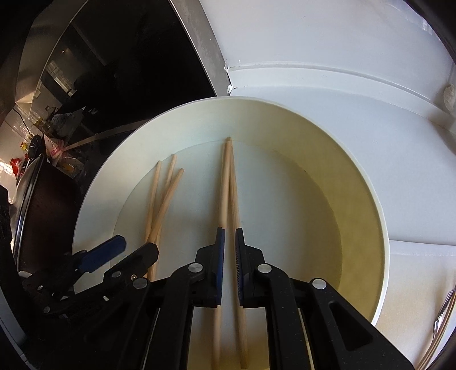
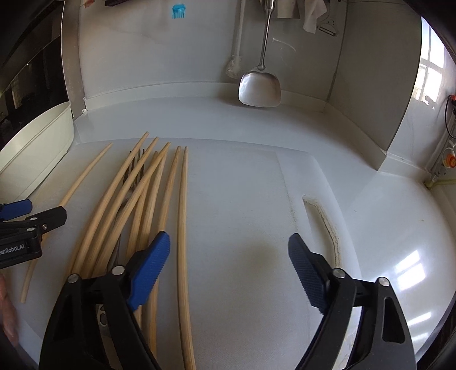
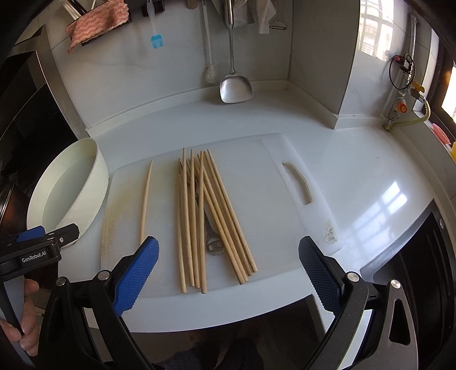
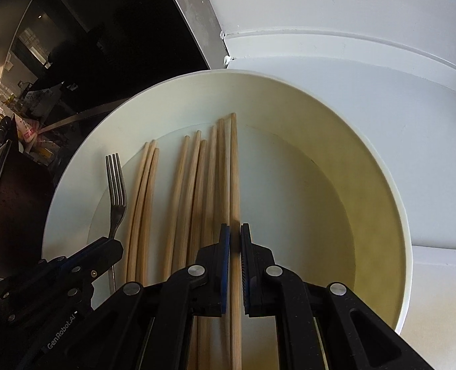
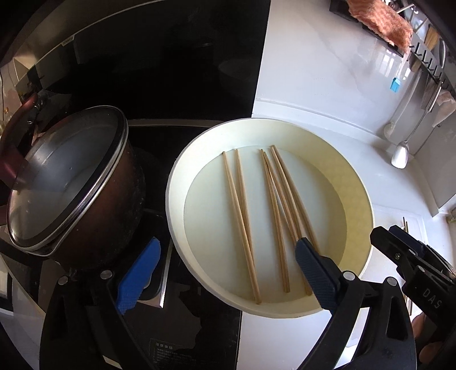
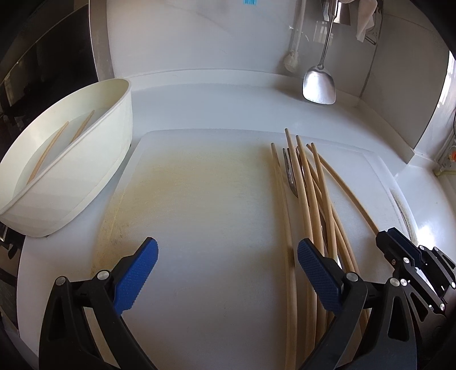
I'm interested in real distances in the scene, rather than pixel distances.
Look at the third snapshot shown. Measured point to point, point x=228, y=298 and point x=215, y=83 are 56.7 cm apart.
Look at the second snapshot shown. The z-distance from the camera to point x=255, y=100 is 34.1 cm.
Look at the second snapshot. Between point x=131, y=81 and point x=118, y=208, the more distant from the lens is point x=131, y=81.
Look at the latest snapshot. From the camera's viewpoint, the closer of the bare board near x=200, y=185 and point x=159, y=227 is point x=159, y=227.
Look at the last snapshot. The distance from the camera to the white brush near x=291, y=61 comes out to 32.8 cm.
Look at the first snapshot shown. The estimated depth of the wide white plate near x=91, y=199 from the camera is 16.6 cm.
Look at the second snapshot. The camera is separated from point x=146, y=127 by 26.0 cm.
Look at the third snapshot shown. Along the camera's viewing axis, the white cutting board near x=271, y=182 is 29.4 cm out.
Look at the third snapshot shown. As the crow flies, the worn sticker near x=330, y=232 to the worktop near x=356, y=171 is 18.3 cm.
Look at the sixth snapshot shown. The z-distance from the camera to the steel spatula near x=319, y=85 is 31.3 cm.
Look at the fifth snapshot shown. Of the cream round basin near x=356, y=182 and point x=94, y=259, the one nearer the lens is point x=94, y=259.
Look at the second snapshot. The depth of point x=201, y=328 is 8.4 cm.
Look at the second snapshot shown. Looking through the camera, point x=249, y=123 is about 29.4 cm away.
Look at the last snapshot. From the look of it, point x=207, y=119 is 25.1 cm from the camera.
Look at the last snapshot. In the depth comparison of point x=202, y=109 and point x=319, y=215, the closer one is point x=319, y=215.
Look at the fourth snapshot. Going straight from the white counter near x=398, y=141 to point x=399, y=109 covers 5.0 cm.
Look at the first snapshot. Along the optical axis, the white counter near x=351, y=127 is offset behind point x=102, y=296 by 11.8 cm.
